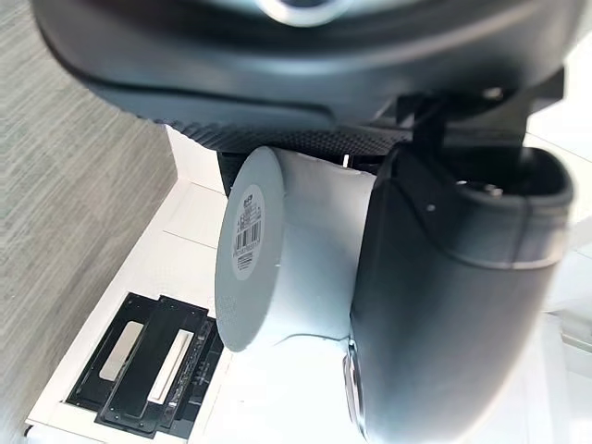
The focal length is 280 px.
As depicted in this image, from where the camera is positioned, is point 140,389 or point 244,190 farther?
point 140,389

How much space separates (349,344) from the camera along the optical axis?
72mm

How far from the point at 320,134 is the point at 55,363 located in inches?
75.37

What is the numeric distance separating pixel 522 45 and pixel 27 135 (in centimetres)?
123.0

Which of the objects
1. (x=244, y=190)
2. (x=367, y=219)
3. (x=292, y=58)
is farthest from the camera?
(x=244, y=190)

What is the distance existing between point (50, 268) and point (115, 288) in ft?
1.490

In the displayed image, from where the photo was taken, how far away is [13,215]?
87.8cm

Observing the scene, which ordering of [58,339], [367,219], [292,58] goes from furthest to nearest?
[58,339] → [367,219] → [292,58]

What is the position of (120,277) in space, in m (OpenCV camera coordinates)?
(-1.073, 0.239, 1.568)

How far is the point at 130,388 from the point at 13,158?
0.919m

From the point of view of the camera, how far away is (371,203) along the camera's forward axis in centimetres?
6.3

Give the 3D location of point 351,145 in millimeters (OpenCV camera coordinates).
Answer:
(14, -29, 89)

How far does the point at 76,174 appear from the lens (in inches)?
42.34

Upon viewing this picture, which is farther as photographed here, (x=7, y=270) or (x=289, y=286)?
(x=7, y=270)

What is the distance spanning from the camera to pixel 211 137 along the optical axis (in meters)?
0.084

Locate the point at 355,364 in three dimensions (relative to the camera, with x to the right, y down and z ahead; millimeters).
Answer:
(12, 33, 70)

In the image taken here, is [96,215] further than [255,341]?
Yes

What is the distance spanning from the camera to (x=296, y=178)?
0.076m

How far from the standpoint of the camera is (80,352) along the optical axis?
4.520ft

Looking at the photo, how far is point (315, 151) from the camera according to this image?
9.4 centimetres

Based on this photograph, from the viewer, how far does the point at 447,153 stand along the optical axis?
48 mm

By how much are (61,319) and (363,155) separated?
173.8 cm

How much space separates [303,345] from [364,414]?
0.073 ft
